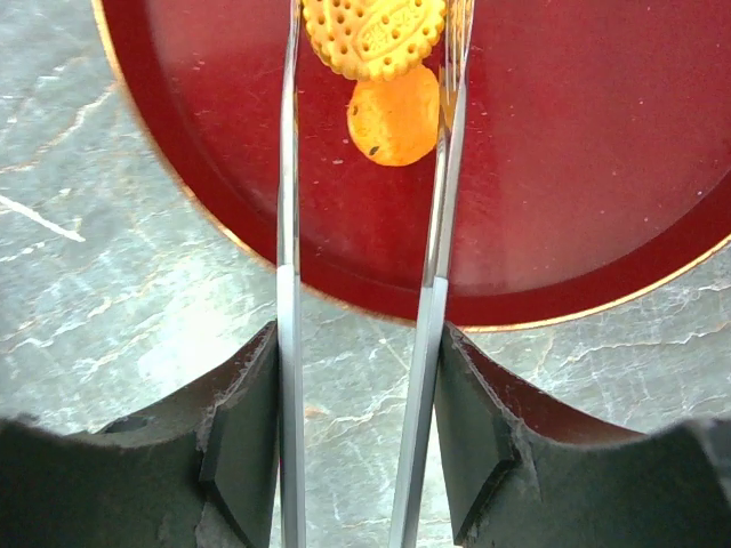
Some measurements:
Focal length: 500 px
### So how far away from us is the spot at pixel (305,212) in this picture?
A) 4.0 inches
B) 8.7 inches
B) 8.7 inches

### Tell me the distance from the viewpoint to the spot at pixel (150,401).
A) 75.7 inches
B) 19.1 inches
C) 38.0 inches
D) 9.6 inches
D) 9.6 inches

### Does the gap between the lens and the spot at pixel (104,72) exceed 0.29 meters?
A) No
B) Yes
A) No

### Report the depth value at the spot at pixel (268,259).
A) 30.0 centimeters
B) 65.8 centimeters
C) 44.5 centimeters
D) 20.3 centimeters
D) 20.3 centimeters

